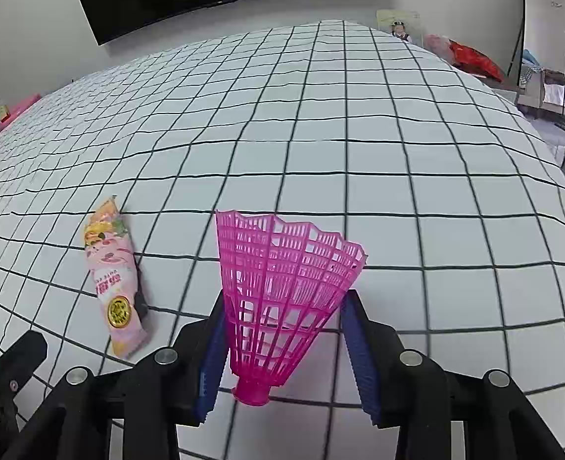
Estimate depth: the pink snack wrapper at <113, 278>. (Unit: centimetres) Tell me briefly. Somewhere near 16.9 centimeters.
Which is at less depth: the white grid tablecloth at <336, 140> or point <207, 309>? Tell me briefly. Point <207, 309>.
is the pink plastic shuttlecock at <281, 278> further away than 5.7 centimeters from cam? yes
